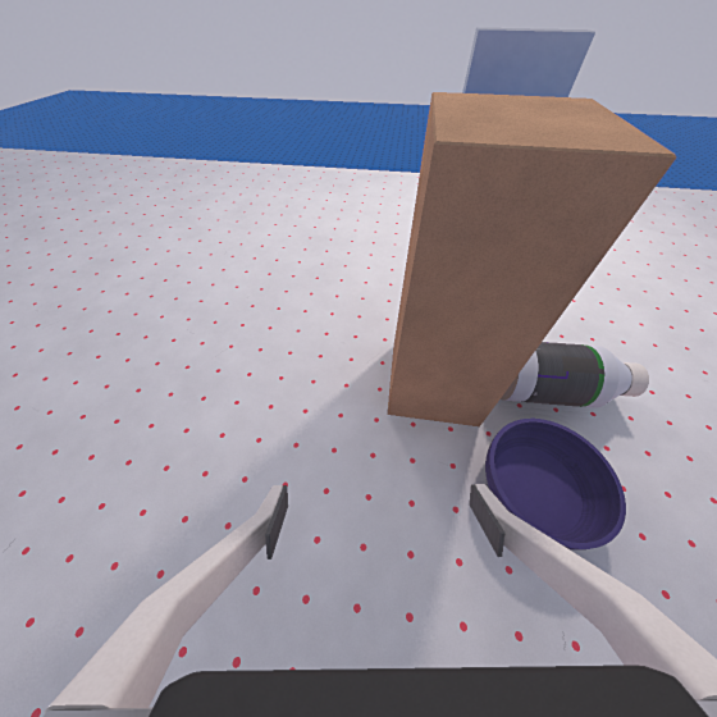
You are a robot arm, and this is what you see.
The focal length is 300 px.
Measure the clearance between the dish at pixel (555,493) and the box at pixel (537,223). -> 1.5 cm
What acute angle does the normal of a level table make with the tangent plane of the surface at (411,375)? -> 0°
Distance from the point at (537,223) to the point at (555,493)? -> 20.6 cm
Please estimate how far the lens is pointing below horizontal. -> 51°
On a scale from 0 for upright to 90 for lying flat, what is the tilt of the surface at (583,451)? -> 9°
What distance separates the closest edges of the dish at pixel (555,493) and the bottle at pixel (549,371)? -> 2.1 cm
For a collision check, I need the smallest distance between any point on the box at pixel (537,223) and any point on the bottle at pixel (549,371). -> 1.7 cm
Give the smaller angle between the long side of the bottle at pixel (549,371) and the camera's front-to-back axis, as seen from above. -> 85°
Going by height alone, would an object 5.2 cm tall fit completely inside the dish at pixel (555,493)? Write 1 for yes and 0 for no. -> 0
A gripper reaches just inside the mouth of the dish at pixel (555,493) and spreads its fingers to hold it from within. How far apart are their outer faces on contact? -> 8.3 cm
